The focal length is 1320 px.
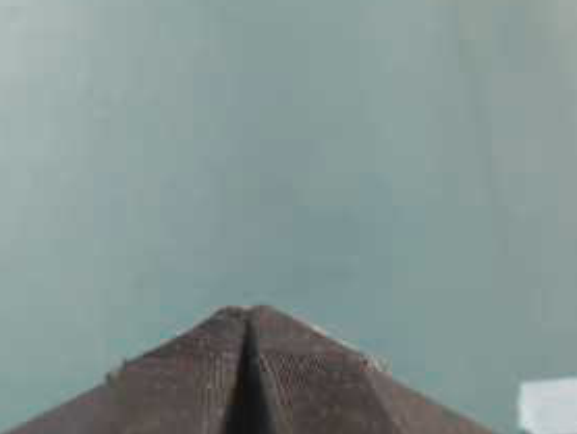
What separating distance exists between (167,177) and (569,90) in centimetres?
14.1

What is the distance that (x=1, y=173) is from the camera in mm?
380

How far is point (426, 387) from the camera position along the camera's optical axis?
13.41 inches

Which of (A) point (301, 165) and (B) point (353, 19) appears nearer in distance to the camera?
(A) point (301, 165)

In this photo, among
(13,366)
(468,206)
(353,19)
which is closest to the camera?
(13,366)

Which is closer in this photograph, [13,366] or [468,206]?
[13,366]

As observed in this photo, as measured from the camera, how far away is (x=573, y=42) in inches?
18.14

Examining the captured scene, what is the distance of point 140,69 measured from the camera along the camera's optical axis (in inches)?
16.68

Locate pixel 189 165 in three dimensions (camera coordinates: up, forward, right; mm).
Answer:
(15, 392, -29)

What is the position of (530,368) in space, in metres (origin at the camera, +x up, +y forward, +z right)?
(-0.040, 0.348, 0.063)

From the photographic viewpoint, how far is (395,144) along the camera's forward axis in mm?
410

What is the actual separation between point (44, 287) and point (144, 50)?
11.1 centimetres

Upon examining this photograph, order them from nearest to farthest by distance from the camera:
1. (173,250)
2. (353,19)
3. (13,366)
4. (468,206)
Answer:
1. (13,366)
2. (173,250)
3. (468,206)
4. (353,19)

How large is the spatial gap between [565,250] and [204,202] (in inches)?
4.10

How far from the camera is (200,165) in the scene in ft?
1.288

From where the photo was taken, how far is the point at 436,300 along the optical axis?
36.2 cm

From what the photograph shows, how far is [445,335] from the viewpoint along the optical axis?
0.353 meters

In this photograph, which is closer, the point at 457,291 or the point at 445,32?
the point at 457,291

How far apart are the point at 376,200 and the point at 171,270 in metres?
0.068

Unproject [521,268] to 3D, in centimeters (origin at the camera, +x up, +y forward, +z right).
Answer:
(-1.5, 37.6, 6.5)

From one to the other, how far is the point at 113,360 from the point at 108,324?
11 mm

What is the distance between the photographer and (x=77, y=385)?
12.88 inches

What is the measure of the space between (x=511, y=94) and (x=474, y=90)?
0.012m
